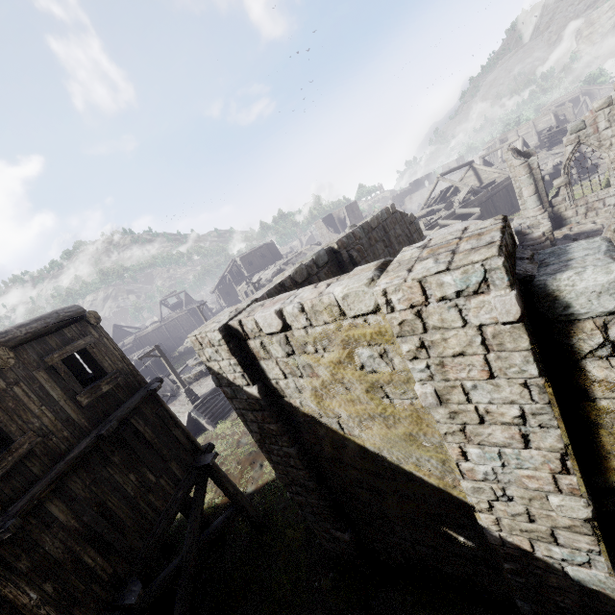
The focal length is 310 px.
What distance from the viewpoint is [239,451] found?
52.3 ft

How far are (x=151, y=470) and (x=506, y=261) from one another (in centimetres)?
926

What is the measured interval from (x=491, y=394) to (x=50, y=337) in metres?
9.08

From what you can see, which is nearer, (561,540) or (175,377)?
(561,540)

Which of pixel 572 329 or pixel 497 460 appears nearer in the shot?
pixel 572 329

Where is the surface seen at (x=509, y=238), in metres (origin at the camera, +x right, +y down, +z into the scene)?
(2.16, -0.73, 3.29)

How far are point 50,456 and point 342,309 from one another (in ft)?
22.7

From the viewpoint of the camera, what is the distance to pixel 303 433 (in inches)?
257

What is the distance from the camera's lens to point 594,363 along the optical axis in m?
3.01

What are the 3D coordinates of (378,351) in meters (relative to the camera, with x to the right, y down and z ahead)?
(1.00, 0.62, 4.34)

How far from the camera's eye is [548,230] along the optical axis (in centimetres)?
1403

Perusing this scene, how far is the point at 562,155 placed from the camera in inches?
1315

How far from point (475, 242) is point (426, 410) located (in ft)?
7.11

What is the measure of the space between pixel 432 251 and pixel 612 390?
7.19ft

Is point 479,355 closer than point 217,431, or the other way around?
point 479,355

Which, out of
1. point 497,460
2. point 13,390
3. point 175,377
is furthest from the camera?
point 175,377

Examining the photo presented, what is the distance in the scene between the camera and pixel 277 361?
227 inches

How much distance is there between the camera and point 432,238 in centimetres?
409

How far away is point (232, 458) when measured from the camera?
16000 mm

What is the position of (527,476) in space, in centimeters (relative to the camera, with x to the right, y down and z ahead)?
(261, 200, 365)

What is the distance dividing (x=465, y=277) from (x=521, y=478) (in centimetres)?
270

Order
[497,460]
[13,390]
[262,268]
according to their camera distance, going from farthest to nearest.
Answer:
[262,268] → [13,390] → [497,460]

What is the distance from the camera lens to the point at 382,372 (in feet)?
14.5
